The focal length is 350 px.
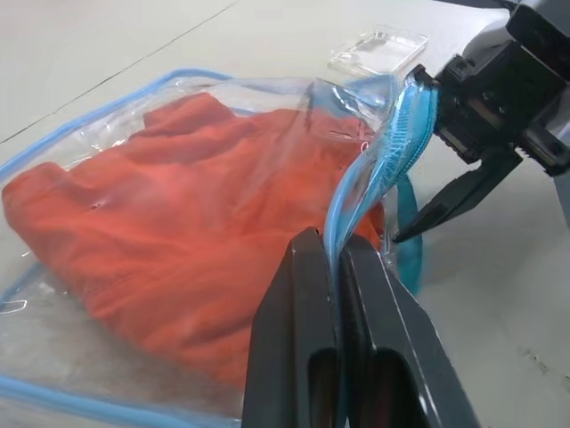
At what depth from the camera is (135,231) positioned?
16.9 cm

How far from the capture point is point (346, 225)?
8.6cm

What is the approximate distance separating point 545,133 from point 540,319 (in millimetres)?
99

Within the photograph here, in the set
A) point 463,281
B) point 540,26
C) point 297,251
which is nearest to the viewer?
point 297,251

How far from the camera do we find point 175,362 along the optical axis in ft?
0.438

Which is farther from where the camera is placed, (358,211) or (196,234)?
(196,234)

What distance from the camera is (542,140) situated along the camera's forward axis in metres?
0.165

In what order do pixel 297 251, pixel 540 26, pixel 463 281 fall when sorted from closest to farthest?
pixel 297 251
pixel 540 26
pixel 463 281

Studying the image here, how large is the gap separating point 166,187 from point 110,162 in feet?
0.138

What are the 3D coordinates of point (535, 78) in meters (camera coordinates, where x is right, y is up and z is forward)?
(0.115, 0.063, 0.158)

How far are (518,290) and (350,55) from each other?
0.314m

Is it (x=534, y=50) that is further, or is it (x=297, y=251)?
(x=534, y=50)

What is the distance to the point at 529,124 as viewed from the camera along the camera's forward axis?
0.167 meters

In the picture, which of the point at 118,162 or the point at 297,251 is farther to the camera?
the point at 118,162

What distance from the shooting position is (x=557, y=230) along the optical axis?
23.2 cm

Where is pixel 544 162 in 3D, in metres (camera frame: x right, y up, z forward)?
(0.125, 0.025, 0.166)

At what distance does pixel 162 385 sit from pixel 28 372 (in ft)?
0.217

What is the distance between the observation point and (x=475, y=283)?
0.653ft

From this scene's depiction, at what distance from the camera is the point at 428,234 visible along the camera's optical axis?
22.0cm

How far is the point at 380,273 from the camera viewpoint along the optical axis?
0.070 metres

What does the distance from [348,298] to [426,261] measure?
155 millimetres

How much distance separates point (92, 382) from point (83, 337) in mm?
23

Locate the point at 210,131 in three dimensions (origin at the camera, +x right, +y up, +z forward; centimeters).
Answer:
(-4.6, 5.2, 21.7)
